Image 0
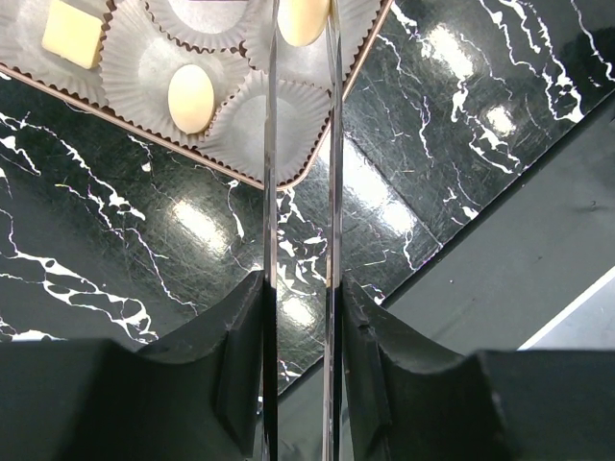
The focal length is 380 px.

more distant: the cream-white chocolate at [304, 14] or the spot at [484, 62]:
The spot at [484, 62].
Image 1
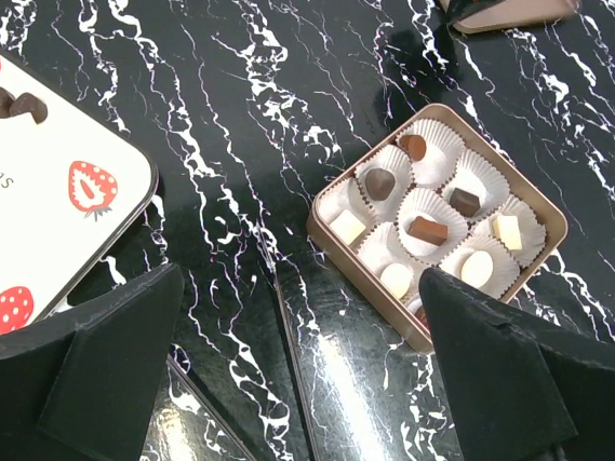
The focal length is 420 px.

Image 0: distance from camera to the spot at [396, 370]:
6.1 cm.
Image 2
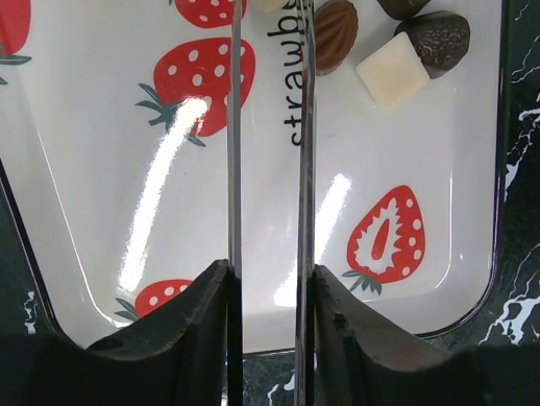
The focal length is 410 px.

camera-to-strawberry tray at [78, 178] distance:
22.6 cm.
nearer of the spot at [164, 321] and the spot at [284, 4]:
The spot at [164, 321].
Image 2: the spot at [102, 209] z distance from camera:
23.1 cm.
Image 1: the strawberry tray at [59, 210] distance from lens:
40.0 cm.
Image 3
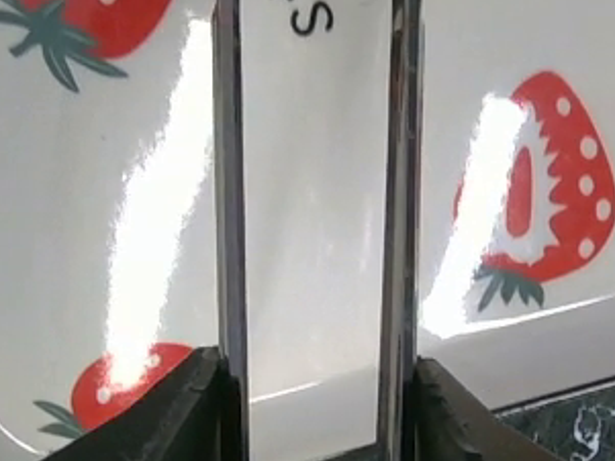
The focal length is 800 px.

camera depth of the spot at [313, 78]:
21.5 cm.
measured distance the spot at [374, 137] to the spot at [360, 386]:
7.6 cm.
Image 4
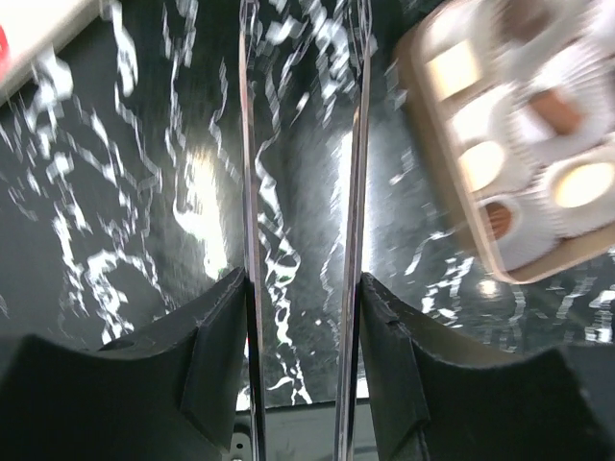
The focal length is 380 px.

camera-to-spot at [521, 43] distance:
24.9 cm.
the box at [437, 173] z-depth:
27.3 cm.
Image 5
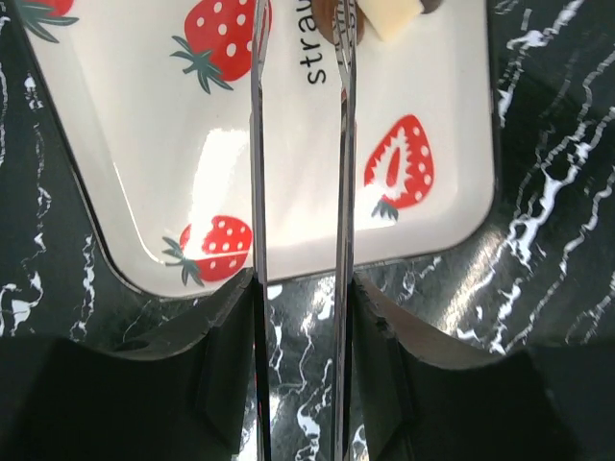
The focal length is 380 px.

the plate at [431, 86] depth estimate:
22.8 cm.
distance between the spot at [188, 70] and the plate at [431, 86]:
14.9 cm.
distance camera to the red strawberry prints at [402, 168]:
24.5 cm.
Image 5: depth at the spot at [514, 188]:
25.4 cm.
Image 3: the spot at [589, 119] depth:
21.4 cm.
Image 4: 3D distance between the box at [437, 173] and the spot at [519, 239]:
8.5 cm.
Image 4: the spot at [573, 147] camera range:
26.4 cm.
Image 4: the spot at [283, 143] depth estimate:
27.5 cm.
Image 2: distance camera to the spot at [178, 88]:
21.3 cm.
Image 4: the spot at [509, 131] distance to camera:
25.6 cm.
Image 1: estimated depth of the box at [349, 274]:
39.9 cm.
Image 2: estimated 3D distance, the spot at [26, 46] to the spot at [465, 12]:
21.5 cm.
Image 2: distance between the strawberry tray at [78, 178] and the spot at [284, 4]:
14.2 cm.
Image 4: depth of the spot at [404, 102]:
27.1 cm.
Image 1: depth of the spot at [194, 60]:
47.3 cm.
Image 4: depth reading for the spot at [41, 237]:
28.3 cm.
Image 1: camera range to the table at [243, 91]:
46.7 cm.
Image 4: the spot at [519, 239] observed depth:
28.6 cm.
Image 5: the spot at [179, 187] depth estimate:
24.8 cm.
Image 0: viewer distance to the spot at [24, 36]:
20.2 cm.
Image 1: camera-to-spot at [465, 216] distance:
43.3 cm.
